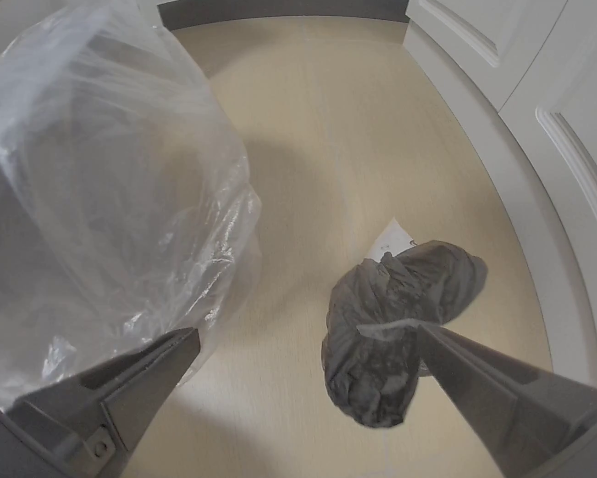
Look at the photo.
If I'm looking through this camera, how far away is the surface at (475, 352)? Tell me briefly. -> 6.3 centimeters, roughly.
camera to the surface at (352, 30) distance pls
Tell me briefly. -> Somewhere near 51.1 centimeters.
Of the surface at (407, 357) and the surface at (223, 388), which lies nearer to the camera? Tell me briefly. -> Closer: the surface at (407, 357)
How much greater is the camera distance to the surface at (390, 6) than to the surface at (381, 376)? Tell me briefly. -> About 41.5 centimeters further away.
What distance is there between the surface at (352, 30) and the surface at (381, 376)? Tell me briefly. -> About 77.1 centimeters, straight-line.
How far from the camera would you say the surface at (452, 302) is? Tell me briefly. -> Around 8.9 centimeters.
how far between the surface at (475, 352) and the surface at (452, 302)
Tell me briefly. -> Around 2.9 centimeters, point to point.
